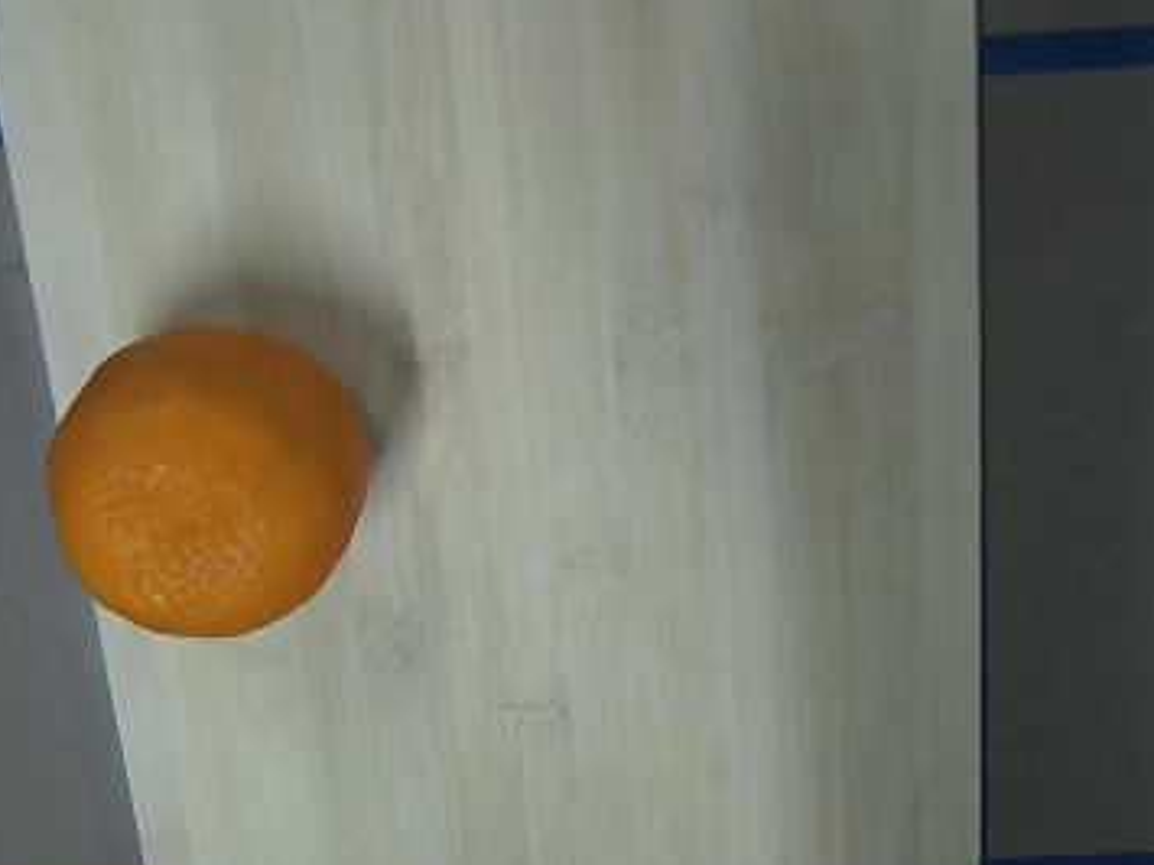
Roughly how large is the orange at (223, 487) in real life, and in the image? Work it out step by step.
Real size: about 6.9 cm
Edges: (55, 431), (351, 530)
Size in pixels = sqrt((351 - 55)^2 + (530 - 431)^2) = 312 px
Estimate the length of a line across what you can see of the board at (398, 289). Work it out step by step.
Real size: about 24.3 cm
Edges: (36, 300), (975, 274)
Size in pixels = sqrt((975 - 36)^2 + (300 - 274)^2) = 939 px
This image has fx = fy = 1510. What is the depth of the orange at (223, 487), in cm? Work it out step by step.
Distance = focal length * real size / size in pixels = 1510 * 6.9 / 312 = 33.4 cm
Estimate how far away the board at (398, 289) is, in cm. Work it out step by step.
Distance = focal length * real size / size in pixels = 1510 * 24.3 / 939 = 39.1 cm
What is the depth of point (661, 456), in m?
0.401
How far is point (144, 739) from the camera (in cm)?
43.2
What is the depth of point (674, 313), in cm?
38.9
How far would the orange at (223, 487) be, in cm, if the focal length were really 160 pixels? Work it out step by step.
Distance = focal length * real size / size in pixels = 160 * 6.9 / 312 = 3.5 cm
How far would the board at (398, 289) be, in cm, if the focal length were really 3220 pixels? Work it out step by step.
Distance = focal length * real size / size in pixels = 3220 * 24.3 / 939 = 83.3 cm
